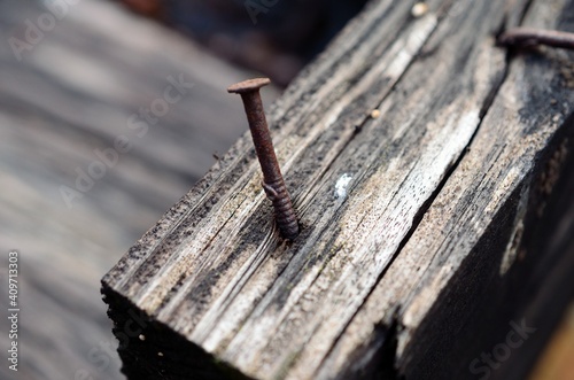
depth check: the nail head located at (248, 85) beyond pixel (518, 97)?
Nope
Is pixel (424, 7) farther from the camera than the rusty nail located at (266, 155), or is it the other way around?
pixel (424, 7)
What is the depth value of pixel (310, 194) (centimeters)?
22.4
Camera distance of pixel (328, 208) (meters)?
0.221
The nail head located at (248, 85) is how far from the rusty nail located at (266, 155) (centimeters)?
1.6
